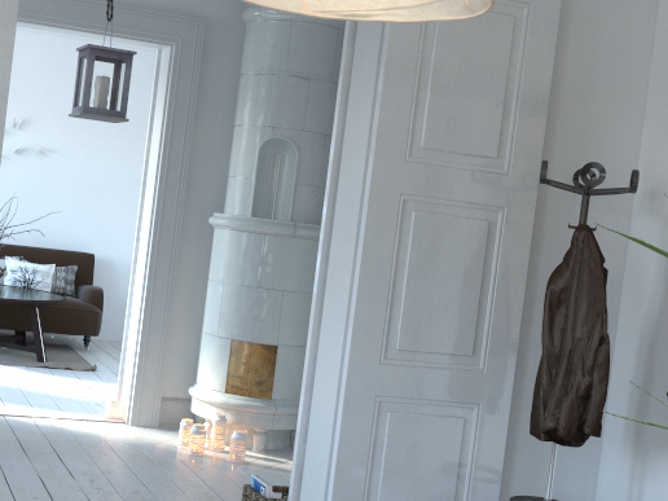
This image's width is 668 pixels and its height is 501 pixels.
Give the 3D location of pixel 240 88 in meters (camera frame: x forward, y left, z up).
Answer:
(6.81, 0.56, 0.96)

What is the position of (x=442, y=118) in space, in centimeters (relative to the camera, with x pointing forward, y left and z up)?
(412, -38, 47)

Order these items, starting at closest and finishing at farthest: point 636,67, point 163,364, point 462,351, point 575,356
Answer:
point 575,356
point 462,351
point 636,67
point 163,364

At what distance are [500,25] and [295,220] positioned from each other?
267cm

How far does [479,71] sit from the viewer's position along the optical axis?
4170 mm

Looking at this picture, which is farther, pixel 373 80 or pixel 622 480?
pixel 622 480

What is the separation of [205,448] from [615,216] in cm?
296

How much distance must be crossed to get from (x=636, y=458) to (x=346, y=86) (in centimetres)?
175

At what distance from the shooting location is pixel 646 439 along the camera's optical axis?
4.35m

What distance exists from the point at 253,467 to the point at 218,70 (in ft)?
7.99

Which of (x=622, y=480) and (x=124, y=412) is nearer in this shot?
(x=622, y=480)

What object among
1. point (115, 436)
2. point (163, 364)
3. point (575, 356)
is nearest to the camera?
point (575, 356)

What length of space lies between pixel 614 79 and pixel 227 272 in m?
2.84

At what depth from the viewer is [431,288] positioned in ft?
13.6

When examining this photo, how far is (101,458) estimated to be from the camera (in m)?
5.89

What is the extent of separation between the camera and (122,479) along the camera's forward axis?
5.52 m

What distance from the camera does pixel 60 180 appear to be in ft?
34.7

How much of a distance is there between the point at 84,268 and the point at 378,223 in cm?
687

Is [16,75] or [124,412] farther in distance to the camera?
[16,75]

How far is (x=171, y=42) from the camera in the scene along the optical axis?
6.83 metres

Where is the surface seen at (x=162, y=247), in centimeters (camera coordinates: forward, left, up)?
(689, 104, 2)

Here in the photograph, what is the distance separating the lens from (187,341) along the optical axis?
704 cm

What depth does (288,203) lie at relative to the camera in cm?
669
